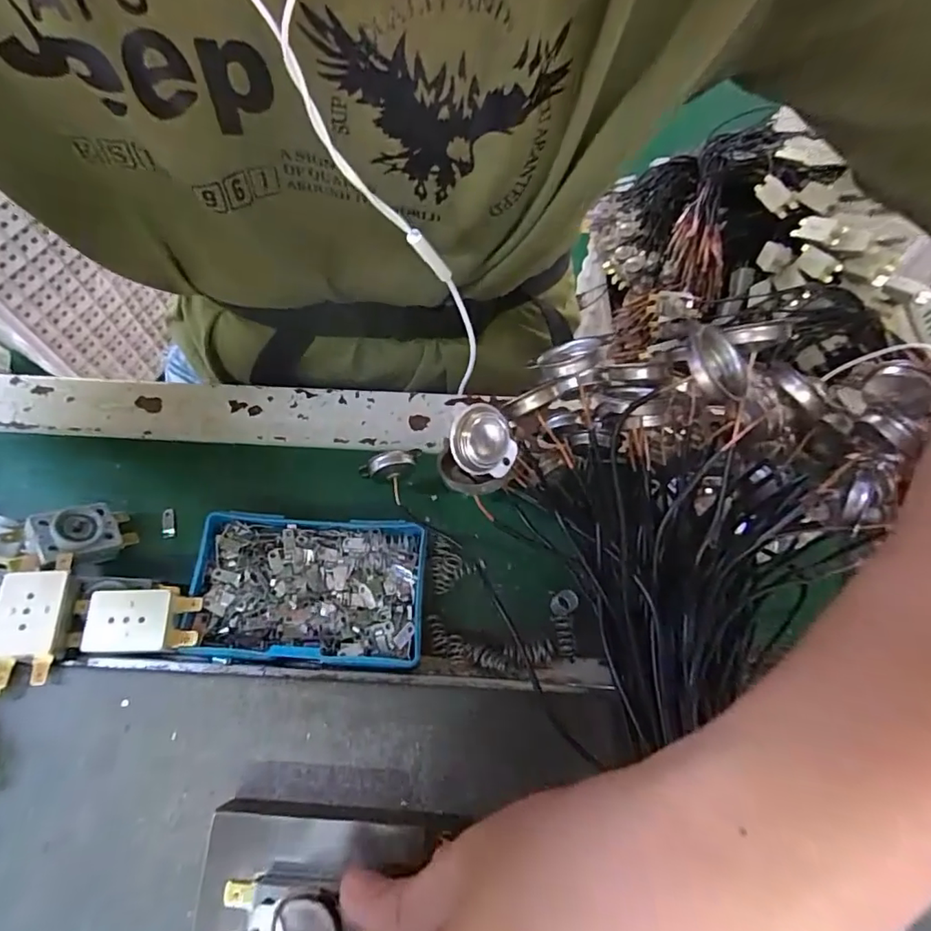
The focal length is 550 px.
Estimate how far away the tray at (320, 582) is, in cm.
27.7
